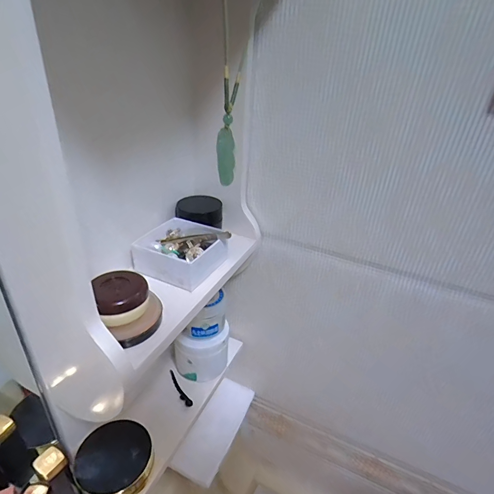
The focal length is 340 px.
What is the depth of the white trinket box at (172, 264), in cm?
34.2
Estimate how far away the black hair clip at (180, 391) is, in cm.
43.6
